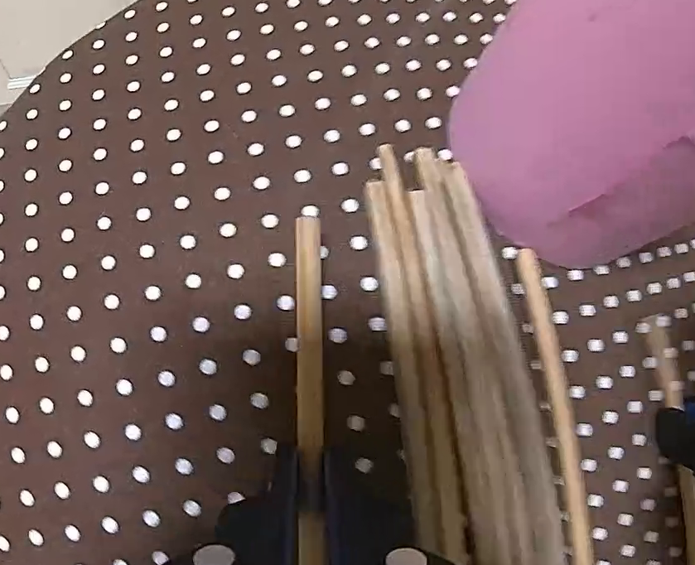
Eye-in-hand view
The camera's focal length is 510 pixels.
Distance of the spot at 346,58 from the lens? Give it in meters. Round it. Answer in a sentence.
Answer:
In this image, the depth of the spot at 346,58 is roughly 0.16 meters.
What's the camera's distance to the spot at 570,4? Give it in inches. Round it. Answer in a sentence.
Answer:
The distance from the camera to the spot at 570,4 is 3 inches.
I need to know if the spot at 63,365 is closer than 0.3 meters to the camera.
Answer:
Yes
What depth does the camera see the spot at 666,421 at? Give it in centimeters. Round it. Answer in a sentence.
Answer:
In this image, the depth of the spot at 666,421 is roughly 14 centimeters.
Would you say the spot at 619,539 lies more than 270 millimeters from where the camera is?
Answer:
No
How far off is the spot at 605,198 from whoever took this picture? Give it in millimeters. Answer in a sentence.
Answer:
The estimated depth of the spot at 605,198 from the camera is 115 millimeters.
